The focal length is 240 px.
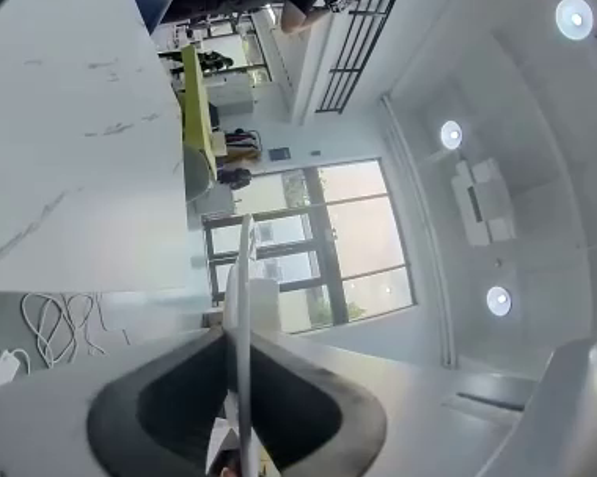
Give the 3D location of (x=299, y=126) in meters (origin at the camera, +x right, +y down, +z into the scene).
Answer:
(0.097, -2.513, 5.075)

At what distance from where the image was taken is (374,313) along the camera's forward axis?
520.9 centimetres

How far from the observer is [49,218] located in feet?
0.484

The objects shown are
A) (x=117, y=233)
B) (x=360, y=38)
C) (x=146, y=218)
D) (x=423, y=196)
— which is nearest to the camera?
(x=117, y=233)

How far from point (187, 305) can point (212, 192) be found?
7.546ft

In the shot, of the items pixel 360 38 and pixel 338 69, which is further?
pixel 338 69

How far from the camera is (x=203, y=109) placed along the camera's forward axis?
5.459 feet

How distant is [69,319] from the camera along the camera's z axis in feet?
2.561

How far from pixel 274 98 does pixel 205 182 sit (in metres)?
4.926

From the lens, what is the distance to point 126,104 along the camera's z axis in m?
0.323

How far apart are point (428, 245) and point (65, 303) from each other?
5.814 meters

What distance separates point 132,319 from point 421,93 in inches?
266.38

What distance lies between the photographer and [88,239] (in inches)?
8.28

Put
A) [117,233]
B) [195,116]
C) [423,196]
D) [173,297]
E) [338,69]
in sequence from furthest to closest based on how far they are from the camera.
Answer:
1. [423,196]
2. [338,69]
3. [173,297]
4. [195,116]
5. [117,233]

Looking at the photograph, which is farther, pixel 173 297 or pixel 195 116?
pixel 173 297

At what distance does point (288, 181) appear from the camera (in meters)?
5.080

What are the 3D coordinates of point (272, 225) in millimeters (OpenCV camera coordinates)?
(-529, -275, 4933)

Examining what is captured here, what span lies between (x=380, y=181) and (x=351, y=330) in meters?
3.328

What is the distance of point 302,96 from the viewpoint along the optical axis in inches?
165.95

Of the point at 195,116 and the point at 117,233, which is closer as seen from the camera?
the point at 117,233

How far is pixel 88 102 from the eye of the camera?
207mm

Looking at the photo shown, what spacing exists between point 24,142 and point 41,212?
7.0 centimetres

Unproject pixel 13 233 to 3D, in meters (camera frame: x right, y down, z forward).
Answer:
(-0.221, 0.002, 0.103)
